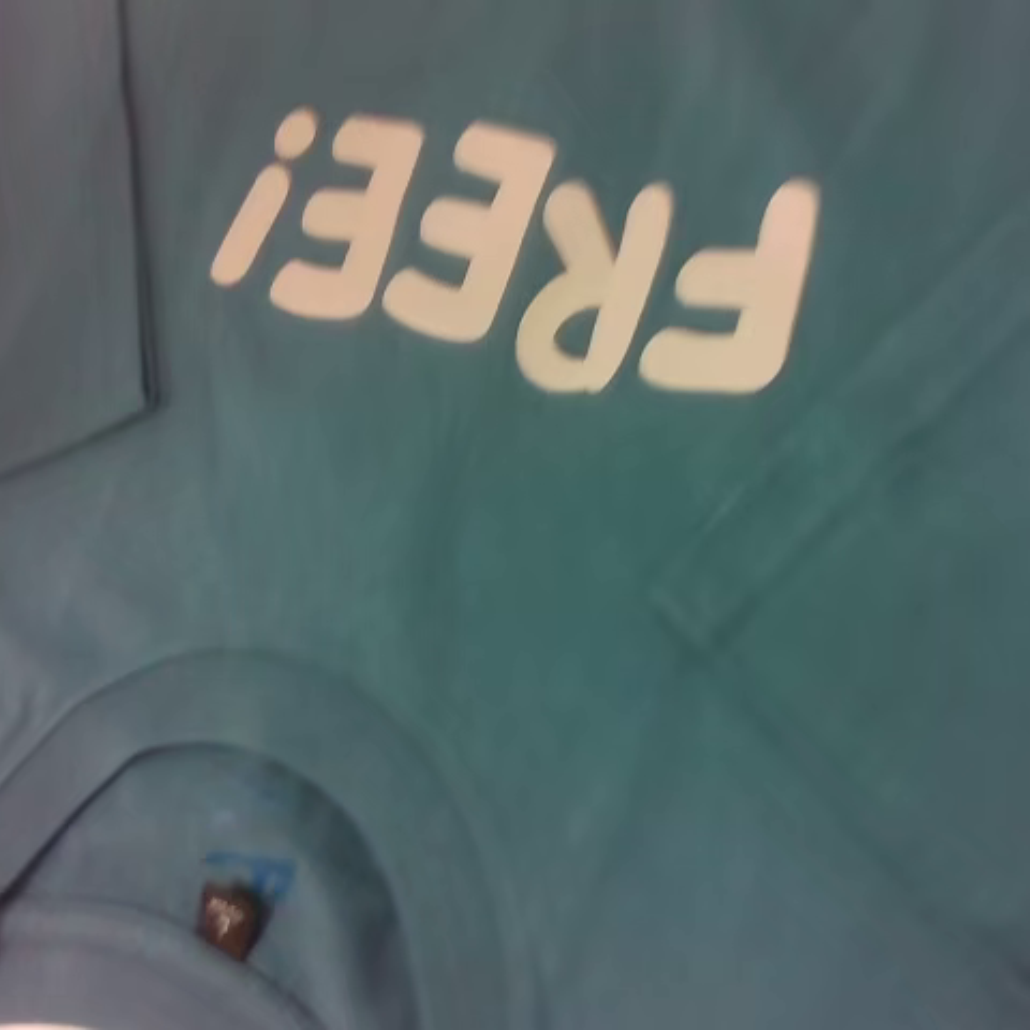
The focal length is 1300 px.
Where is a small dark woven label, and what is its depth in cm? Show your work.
Location: (226, 919)
Edge pixels: (214, 946), (246, 883)
Span in pixels = √((246 − 214)² + (946 − 883)²) = 71 px
Actual span ≈ 1.7 cm
Depth = focal length × actual span ÷ span in pixels = 1300 × 1.7 ÷ 71 = 31.1 cm
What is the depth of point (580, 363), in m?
0.309
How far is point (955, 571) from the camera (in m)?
0.260
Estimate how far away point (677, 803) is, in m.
0.274
